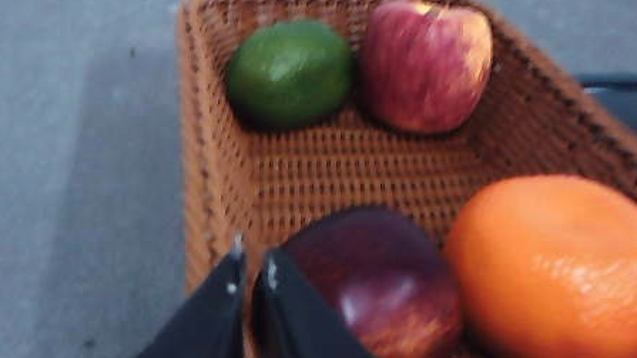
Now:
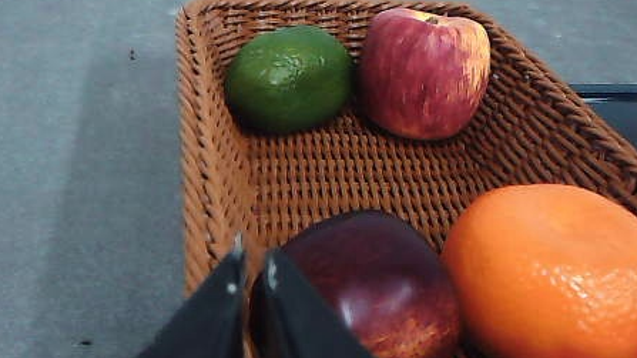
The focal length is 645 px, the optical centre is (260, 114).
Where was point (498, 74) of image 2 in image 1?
[500, 66]
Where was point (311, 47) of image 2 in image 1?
[311, 42]
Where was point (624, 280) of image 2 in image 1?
[628, 271]
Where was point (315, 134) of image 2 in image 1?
[317, 130]
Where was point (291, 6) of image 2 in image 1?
[291, 0]
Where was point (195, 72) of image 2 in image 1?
[196, 68]
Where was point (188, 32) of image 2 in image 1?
[188, 28]
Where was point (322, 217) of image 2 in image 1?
[324, 213]
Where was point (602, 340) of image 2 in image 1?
[605, 333]
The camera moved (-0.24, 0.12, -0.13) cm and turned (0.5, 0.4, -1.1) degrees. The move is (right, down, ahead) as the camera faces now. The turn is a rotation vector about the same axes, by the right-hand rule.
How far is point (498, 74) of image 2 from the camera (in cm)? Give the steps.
Same point in image 1: (500, 66)
Lens distortion: small
Without the rotation = (500, 66) rotated by (-0.5, -0.4, 1.1) degrees = (496, 76)
Shift in x = 496 − 498 = -2 px, too small to triangulate
Depth ≈ 37.1 cm
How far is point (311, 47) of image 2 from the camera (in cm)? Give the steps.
Same point in image 1: (311, 42)
Lens distortion: small
Without the rotation = (311, 42) rotated by (-0.5, -0.4, 1.1) degrees = (308, 49)
Shift in x = 308 − 311 = -3 px, too small to triangulate
Depth ≈ 35.2 cm
